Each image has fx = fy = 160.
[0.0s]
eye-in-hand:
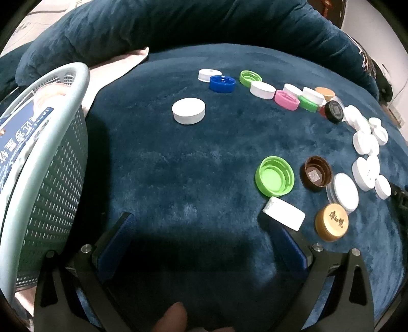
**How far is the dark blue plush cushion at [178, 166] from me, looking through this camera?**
4.5 inches

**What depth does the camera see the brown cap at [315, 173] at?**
4.4 inches

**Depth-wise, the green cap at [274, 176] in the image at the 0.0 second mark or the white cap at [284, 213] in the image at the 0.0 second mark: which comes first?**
The white cap

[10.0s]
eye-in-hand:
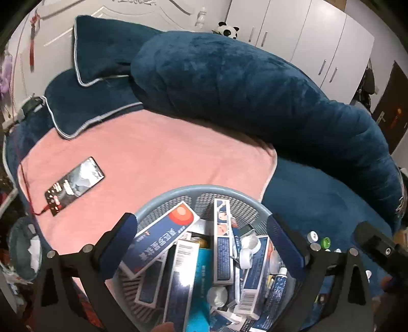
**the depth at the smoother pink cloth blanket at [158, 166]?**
13.5 inches

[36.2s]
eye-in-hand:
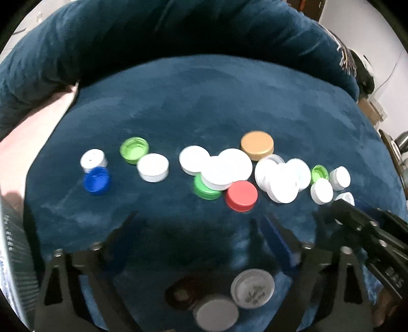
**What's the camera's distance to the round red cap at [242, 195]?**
5.4 inches

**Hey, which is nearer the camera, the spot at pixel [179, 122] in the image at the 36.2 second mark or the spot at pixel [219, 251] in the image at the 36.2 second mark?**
The spot at pixel [219, 251] in the image at the 36.2 second mark

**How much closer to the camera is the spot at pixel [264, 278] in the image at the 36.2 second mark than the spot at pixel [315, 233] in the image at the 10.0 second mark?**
7.0 inches

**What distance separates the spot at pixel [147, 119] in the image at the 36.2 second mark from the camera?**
8.2 inches

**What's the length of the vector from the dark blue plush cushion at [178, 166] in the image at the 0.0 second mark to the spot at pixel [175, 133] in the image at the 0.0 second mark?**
1.3 inches

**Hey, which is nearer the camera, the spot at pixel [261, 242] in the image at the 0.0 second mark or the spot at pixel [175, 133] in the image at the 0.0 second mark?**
The spot at pixel [261, 242] in the image at the 0.0 second mark

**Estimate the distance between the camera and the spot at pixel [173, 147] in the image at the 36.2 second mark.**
7.1 inches

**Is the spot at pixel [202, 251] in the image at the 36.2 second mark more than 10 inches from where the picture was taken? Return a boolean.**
False

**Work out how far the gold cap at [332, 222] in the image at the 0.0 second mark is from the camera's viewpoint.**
3.1 inches

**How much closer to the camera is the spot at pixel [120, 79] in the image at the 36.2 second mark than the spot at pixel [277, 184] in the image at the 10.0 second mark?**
4.7 inches

